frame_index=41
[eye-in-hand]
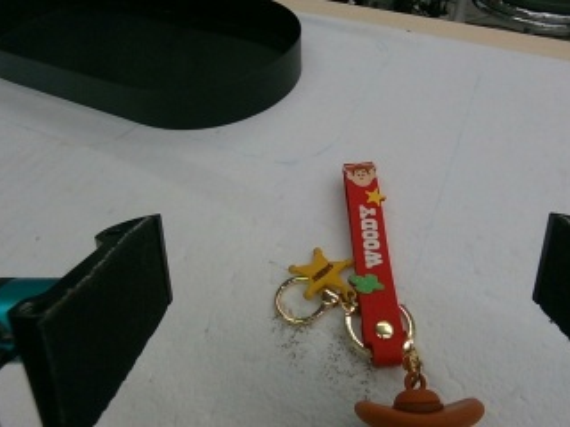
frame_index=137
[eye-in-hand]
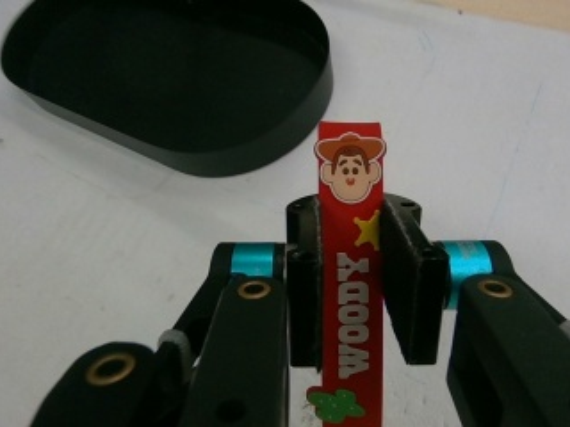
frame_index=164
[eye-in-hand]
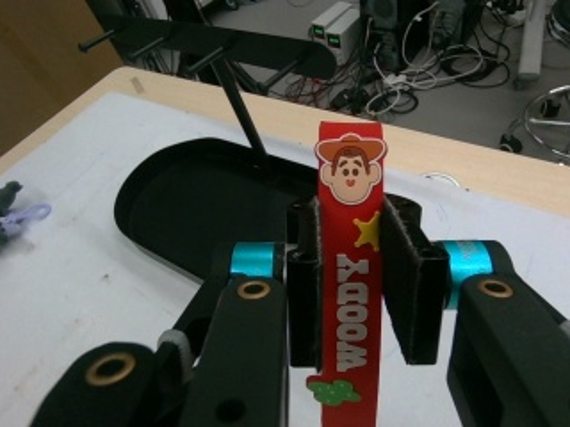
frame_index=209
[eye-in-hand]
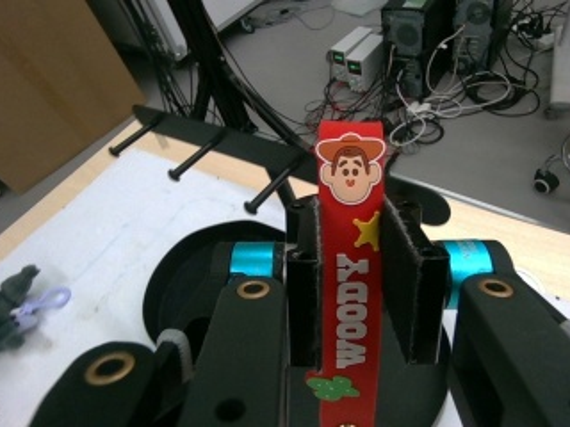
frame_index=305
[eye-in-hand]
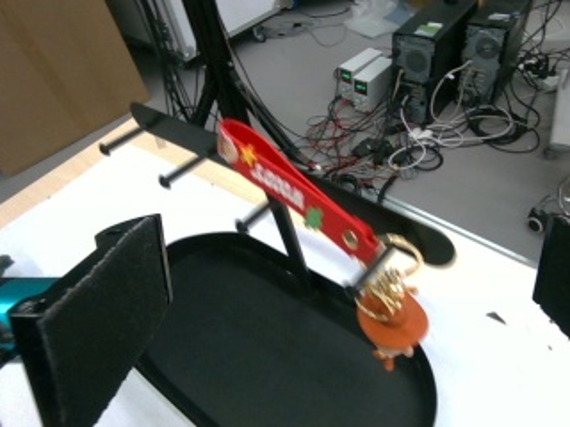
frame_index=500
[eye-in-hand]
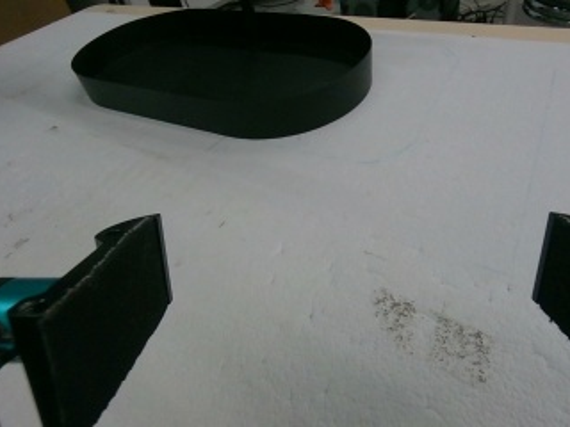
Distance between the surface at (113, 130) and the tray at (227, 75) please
around 110mm

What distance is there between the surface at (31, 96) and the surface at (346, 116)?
around 331mm

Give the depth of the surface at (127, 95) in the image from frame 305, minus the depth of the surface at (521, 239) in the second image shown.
1739mm

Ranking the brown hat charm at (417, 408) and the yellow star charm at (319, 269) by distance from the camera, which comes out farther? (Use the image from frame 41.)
the yellow star charm

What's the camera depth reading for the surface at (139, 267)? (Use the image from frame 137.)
around 245mm

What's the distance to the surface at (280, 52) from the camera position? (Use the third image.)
around 250mm

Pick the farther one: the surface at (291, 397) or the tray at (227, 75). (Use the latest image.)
the tray at (227, 75)

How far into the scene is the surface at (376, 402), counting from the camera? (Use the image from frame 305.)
around 293mm

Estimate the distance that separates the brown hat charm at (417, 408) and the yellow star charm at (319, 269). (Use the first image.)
around 72mm

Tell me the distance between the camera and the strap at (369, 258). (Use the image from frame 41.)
around 176mm

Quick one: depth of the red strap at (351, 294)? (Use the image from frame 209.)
around 100mm

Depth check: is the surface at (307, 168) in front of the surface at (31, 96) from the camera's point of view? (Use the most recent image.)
yep

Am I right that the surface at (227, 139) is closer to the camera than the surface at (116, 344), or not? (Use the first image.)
nope

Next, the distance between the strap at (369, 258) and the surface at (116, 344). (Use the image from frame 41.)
around 125mm

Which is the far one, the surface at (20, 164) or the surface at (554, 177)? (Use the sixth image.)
the surface at (20, 164)

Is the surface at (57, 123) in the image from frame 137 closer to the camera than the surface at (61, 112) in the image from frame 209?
yep

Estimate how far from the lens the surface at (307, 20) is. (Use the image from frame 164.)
around 2019mm

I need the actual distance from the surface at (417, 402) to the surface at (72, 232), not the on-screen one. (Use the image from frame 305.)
around 432mm

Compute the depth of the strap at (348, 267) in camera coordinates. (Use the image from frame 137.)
around 96mm

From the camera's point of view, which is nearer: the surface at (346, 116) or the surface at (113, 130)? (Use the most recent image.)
the surface at (346, 116)

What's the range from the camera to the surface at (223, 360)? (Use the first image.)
around 158mm

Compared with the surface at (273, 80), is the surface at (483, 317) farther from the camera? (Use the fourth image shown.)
nope

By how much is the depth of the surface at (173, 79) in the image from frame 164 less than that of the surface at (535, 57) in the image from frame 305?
902mm

